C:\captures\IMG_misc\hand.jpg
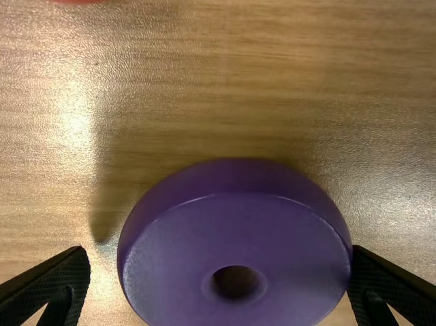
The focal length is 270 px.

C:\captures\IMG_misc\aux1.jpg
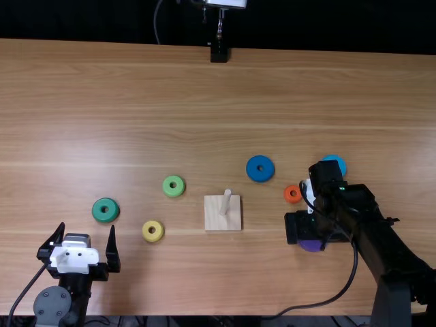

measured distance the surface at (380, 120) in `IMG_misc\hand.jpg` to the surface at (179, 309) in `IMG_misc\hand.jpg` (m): 0.09
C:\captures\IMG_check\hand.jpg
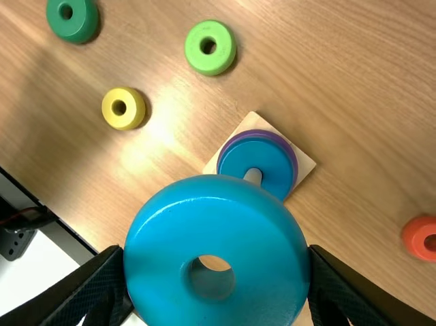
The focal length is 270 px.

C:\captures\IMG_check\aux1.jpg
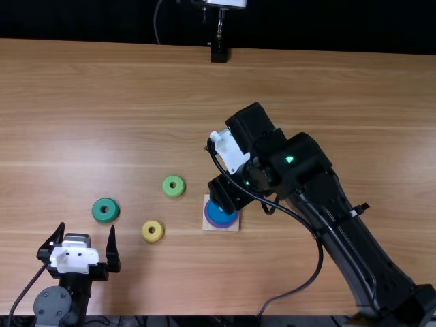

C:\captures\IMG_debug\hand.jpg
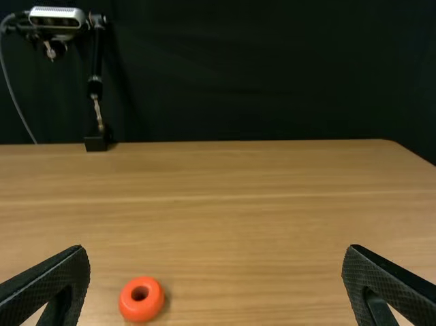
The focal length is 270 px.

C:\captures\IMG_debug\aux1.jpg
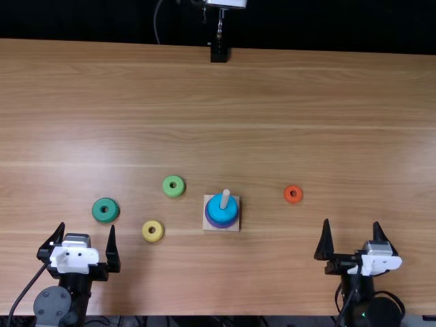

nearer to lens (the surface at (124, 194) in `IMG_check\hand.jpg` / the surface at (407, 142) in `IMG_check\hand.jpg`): surface at (407, 142) in `IMG_check\hand.jpg`
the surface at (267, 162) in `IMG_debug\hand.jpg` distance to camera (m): 0.54
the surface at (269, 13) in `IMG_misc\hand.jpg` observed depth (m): 0.07
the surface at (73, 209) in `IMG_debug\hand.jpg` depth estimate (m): 0.40
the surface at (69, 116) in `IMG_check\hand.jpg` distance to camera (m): 0.33
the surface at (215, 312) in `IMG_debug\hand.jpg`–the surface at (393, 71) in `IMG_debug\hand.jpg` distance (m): 0.69
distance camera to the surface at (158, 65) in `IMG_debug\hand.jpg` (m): 0.65
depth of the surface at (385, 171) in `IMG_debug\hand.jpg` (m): 0.51
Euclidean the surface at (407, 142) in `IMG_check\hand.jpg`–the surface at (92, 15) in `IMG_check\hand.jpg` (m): 0.35
